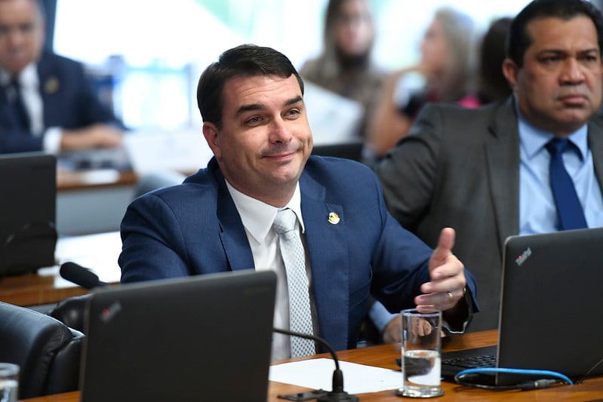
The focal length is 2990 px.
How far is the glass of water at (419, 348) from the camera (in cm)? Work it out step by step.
Edge pixels: (414, 309), (414, 397)
Physical size ≈ 12.8 cm
Apparent size = 397 − 309 = 88 px
Distance = focal length × physical size ÷ apparent size = 2990 × 12.8 ÷ 88 = 434.9 cm
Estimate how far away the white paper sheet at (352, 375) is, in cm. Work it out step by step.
Edge pixels: (270, 367), (402, 384)
Physical size ≈ 19.7 cm
Apparent size = √((402 − 270)² + (384 − 367)²) = 133 px
Distance = focal length × physical size ÷ apparent size = 2990 × 19.7 ÷ 133 = 442.9 cm
